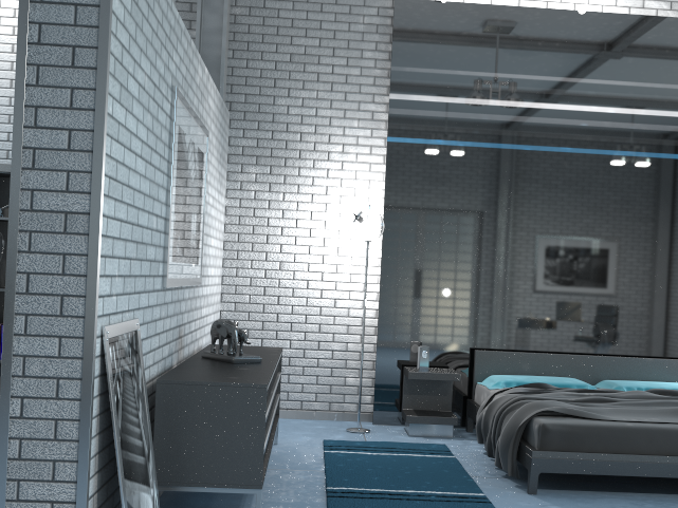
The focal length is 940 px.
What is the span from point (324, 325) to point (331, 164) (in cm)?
135

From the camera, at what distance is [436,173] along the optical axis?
25.3 ft

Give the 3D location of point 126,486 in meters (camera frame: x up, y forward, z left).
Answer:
(-0.86, 3.46, 0.78)

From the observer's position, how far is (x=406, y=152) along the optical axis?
303 inches

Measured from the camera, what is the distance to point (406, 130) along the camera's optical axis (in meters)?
7.70

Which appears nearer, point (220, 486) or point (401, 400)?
point (220, 486)

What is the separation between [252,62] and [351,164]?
1167mm

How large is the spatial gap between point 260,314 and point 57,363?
4522mm

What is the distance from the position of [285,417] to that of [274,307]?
0.92 m

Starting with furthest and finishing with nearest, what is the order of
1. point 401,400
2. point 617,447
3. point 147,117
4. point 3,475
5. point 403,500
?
point 401,400
point 617,447
point 403,500
point 147,117
point 3,475

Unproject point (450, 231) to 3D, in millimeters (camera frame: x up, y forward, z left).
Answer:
(182, 7686, -913)

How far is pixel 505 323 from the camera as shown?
7.68 meters

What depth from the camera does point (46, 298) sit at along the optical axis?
3274 millimetres

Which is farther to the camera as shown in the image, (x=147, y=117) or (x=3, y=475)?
(x=147, y=117)

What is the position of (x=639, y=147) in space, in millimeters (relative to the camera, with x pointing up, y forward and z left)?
(887, 7748, -2494)

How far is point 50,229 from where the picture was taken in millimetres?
3279

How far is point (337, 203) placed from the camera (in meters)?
7.82

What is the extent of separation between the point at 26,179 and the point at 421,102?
15.9 ft

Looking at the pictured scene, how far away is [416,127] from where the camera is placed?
7702 mm

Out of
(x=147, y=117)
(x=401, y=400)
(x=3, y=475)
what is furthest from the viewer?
(x=401, y=400)

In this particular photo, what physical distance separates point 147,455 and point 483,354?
411 cm

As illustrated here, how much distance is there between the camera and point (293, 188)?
7.81m
